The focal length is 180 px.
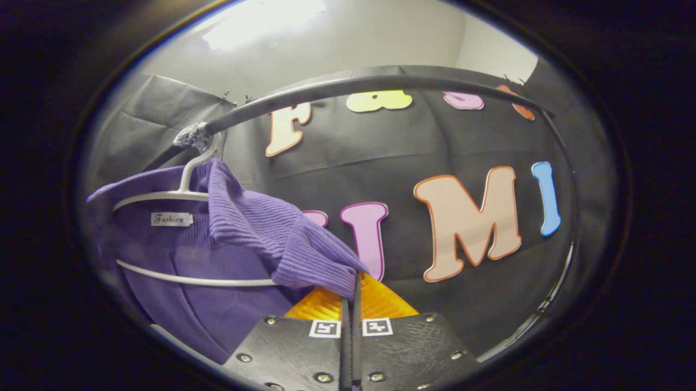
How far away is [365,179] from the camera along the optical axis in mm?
451

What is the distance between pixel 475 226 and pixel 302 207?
47.2cm

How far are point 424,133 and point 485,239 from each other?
377 millimetres

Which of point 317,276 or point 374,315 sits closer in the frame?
point 374,315

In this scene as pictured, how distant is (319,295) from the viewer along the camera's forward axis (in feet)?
0.328

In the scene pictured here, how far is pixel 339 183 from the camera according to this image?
468mm

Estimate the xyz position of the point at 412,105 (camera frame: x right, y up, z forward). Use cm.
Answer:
(21.5, 36.4, 48.3)

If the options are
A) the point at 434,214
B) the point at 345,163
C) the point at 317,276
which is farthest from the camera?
the point at 345,163

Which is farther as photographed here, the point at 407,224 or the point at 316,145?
the point at 316,145

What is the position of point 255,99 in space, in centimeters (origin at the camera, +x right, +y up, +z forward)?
(-53.2, 65.3, 72.8)

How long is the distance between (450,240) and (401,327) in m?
0.379

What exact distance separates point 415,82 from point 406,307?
196 mm

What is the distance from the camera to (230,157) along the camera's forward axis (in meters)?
0.588

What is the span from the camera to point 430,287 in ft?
1.187

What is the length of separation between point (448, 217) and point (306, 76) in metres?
0.962

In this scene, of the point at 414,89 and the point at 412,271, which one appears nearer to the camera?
the point at 414,89

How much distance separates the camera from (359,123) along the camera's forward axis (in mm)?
504

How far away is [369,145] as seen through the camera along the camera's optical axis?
18.58 inches

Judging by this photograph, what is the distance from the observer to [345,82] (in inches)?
4.50

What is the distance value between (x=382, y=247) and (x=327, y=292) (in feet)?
1.070

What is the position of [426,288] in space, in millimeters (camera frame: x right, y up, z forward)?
(198, -260, 364)

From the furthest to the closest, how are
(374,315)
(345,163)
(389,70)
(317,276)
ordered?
(389,70) → (345,163) → (317,276) → (374,315)

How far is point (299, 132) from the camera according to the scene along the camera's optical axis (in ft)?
1.778
